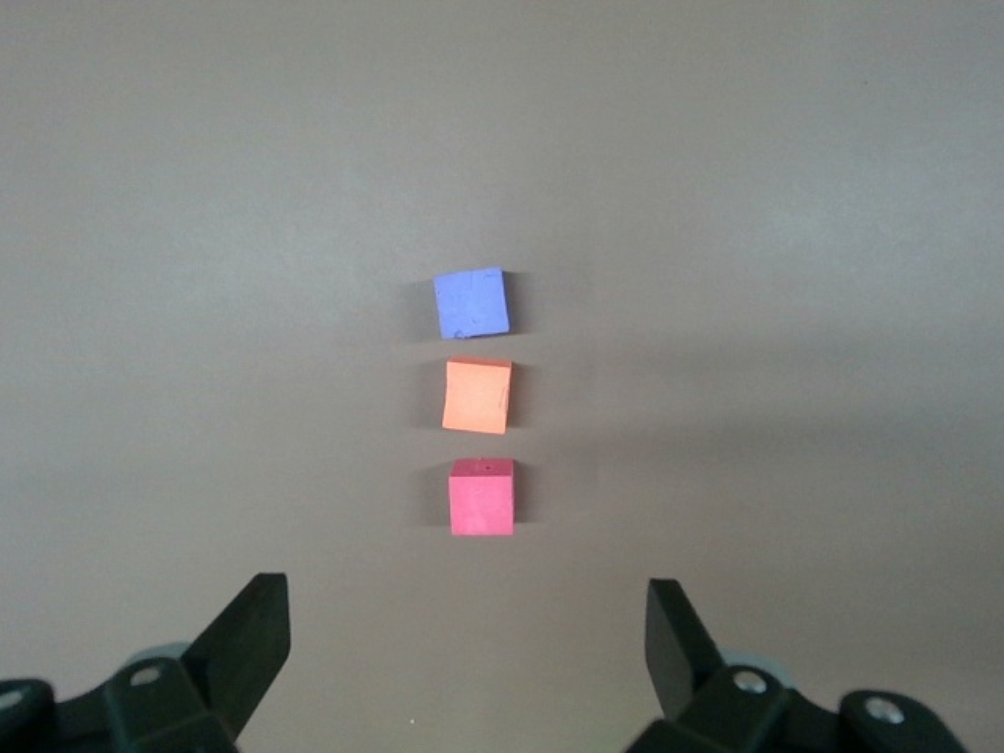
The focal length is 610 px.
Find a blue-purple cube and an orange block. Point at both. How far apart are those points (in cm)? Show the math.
Blue-purple cube: at (468, 297), depth ≈ 55.2 cm
Orange block: at (476, 380), depth ≈ 56.6 cm
Difference in the image plane ≈ 7.6 cm
Depth difference = 56.6 - 55.2 = 1.4 cm
Straight-line distance = √(difference in the image plane² + depth difference²) = √(7.6² + 1.4²) = 7.7 cm
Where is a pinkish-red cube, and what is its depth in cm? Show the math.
Location: (482, 501)
Edge pixels: (481, 458), (481, 534)
Span in the image = 534 - 458 = 76 px
Actual span ≈ 7.6 cm
Distance from the camera = focal length × actual span / span in the image = 610 × 7.6 / 76 = 61.0 cm
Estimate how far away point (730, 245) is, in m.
0.598
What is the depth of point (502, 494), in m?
0.580
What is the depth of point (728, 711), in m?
0.098
